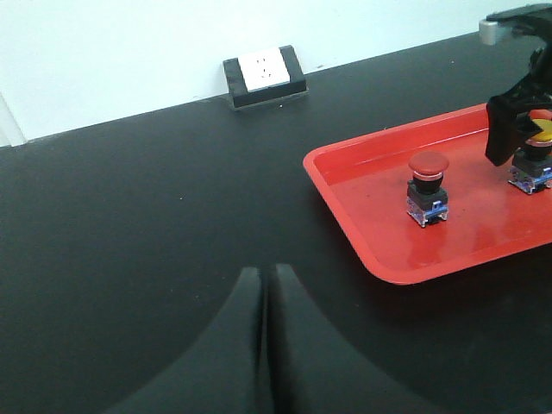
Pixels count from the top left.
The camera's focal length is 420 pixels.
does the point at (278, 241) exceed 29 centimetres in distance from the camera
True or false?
true

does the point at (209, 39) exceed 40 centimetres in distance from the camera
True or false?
true

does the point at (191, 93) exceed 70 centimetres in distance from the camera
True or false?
true

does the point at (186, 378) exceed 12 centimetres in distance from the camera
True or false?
false

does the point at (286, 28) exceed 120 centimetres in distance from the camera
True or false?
false

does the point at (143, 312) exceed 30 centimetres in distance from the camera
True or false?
true

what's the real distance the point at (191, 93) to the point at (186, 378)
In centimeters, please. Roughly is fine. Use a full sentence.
The point at (186, 378) lies at a distance from the point at (191, 93) of about 86 centimetres.

